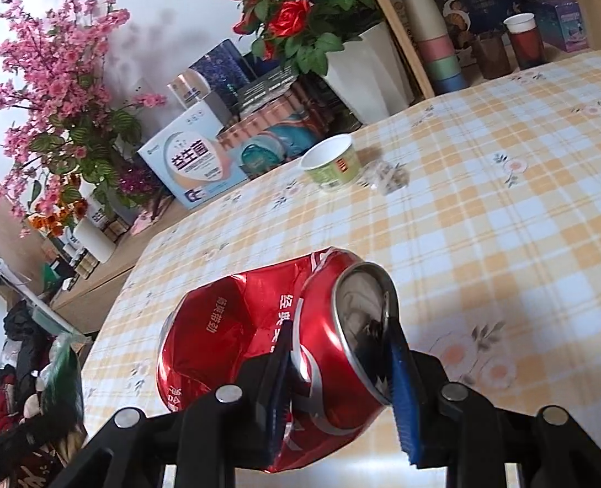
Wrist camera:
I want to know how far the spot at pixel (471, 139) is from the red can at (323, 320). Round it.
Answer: 0.41 m
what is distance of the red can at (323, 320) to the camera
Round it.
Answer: 0.10 m
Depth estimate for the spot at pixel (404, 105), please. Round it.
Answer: 0.61 m
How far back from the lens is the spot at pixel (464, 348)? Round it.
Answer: 0.22 m
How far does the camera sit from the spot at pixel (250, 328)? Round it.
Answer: 0.15 m
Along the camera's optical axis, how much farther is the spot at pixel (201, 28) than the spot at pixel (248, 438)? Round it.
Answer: 0.78 m
